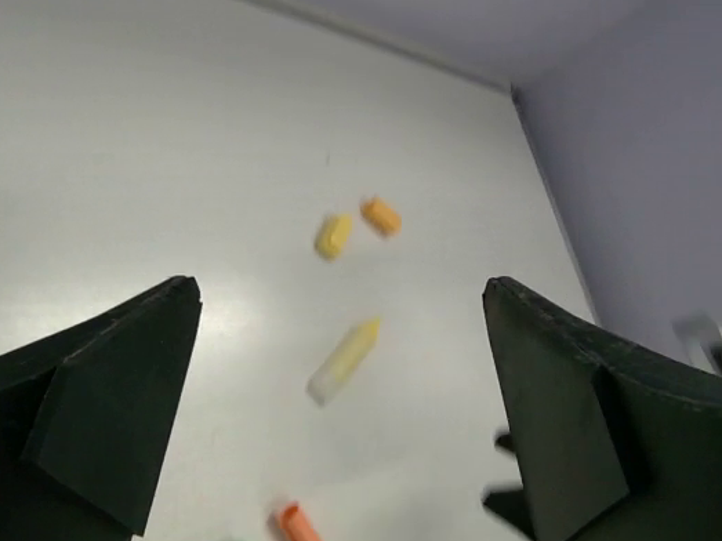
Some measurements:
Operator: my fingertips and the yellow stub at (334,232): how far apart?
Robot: 37.2 cm
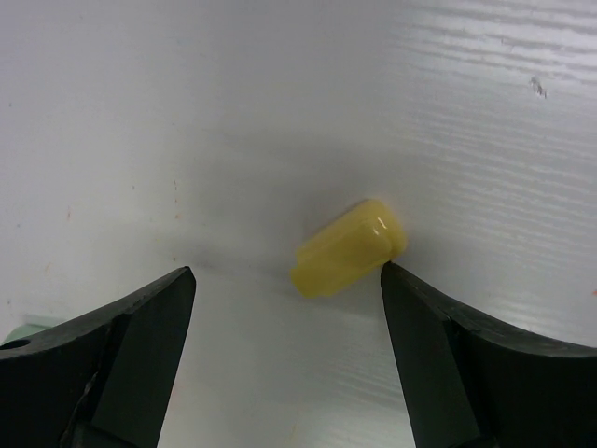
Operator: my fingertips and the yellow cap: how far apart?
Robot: 3.5 cm
